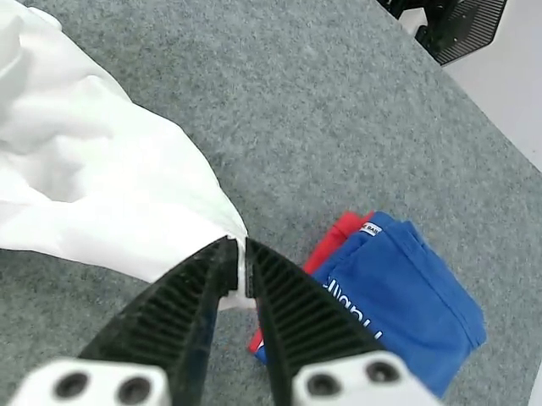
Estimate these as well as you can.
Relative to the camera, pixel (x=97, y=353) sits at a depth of 83 millimetres.
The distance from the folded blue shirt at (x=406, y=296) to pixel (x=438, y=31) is 1334 millimetres.
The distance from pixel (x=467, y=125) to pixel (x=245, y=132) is 302 millimetres.
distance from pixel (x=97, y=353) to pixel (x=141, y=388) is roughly 17 millimetres
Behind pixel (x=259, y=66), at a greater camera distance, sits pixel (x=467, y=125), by 112 millimetres.
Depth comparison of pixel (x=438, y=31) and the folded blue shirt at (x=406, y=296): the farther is pixel (x=438, y=31).
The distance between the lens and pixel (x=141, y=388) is 72 millimetres.
